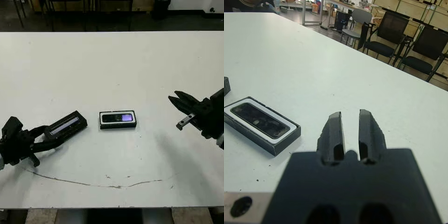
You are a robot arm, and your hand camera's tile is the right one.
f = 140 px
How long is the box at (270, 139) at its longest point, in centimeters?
11.0
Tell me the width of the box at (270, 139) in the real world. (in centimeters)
5.2
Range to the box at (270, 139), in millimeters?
178
